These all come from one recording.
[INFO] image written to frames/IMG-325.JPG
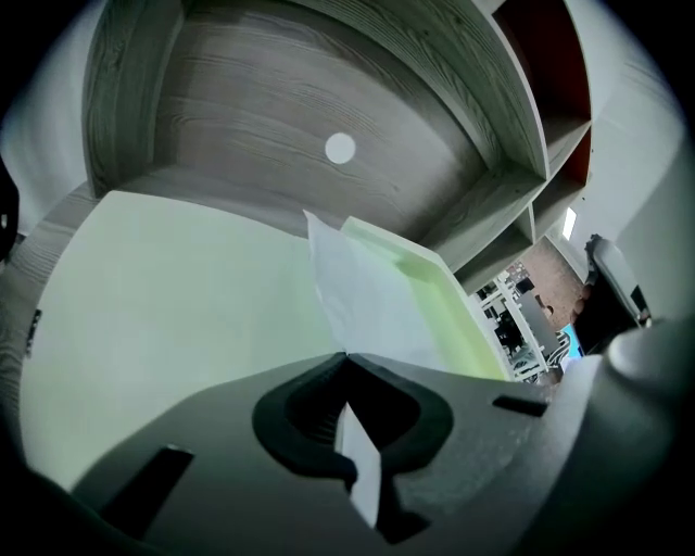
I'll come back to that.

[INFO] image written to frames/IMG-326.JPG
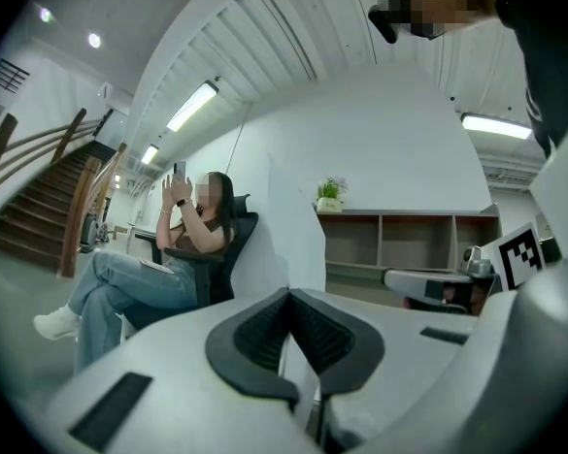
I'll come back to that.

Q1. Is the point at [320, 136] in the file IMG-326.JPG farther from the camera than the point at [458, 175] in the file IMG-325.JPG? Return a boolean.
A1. True

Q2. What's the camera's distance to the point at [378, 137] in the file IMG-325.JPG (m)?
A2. Approximately 0.213 m.

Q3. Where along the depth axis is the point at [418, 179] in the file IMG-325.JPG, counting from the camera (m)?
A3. Approximately 0.283 m.

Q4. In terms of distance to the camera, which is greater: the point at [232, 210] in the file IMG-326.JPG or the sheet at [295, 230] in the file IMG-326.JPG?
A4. The point at [232, 210] in the file IMG-326.JPG.

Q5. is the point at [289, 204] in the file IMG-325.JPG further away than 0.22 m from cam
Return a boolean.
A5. True

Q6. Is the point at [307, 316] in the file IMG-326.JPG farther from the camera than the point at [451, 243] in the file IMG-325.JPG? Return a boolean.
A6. False

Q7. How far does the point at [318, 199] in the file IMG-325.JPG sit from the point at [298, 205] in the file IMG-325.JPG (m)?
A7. Approximately 0.041 m.

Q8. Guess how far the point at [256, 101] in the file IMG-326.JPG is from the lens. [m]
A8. Approximately 1.651 m.

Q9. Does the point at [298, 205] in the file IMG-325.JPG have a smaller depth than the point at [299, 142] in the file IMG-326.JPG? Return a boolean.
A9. True

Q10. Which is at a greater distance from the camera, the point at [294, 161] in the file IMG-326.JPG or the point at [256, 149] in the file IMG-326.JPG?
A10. The point at [256, 149] in the file IMG-326.JPG.

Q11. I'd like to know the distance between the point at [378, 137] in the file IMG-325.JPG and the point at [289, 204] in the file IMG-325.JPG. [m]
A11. Approximately 0.193 m.

